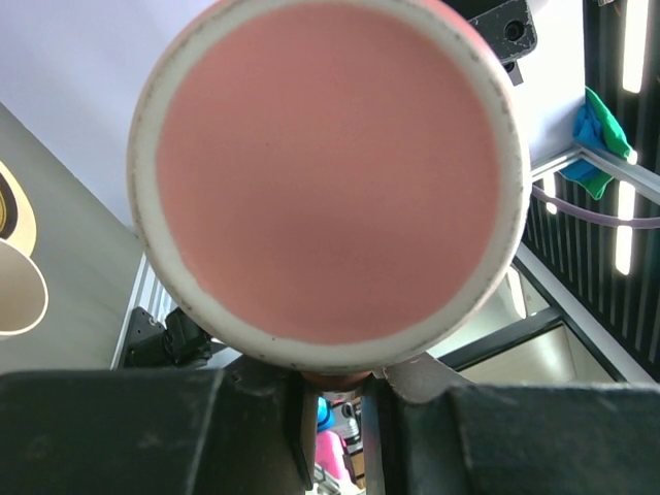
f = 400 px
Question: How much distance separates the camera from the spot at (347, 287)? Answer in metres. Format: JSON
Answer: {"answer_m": 0.07}

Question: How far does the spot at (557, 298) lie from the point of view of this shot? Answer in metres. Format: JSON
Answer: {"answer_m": 3.88}

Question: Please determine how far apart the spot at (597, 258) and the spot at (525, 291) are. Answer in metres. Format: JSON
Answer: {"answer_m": 1.36}

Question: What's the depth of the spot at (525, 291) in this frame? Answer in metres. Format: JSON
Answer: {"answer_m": 4.50}

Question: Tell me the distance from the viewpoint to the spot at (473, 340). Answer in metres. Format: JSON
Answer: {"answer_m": 4.46}

